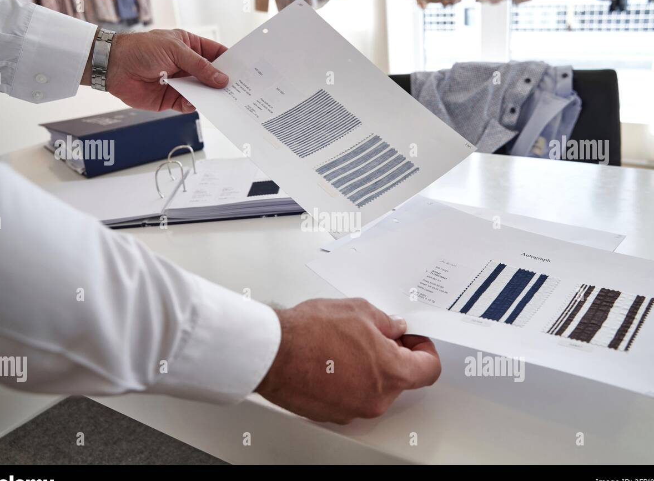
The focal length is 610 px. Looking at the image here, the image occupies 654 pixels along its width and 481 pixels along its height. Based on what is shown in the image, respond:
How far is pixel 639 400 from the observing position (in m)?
0.51

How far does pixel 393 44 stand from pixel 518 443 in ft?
10.7

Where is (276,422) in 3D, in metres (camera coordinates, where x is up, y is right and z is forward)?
(-0.16, -0.04, 0.54)

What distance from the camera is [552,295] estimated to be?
1.98ft

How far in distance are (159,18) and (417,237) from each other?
2.93m

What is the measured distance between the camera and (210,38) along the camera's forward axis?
11.1 ft

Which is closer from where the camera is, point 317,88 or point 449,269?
point 449,269

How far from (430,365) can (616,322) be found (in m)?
0.17

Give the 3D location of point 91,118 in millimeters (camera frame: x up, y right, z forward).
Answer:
(292, -564, 1460)

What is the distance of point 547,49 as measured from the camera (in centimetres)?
328

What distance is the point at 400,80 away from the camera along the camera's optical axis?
1.66 meters

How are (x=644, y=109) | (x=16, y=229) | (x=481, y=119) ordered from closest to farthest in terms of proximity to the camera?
1. (x=16, y=229)
2. (x=481, y=119)
3. (x=644, y=109)

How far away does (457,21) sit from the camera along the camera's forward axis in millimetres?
3454

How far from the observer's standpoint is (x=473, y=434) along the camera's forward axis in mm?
492

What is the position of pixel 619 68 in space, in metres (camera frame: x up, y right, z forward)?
(0.90, 1.53, 3.17)

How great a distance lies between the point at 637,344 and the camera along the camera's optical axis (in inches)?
20.1

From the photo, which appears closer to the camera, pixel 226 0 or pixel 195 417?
pixel 195 417

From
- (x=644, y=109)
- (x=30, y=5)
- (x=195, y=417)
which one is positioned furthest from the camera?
(x=644, y=109)

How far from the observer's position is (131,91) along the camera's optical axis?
1.07m

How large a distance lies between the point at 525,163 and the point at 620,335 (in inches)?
27.4

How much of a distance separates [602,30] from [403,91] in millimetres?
2759

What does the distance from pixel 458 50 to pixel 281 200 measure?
285 centimetres

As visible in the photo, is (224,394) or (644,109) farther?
(644,109)
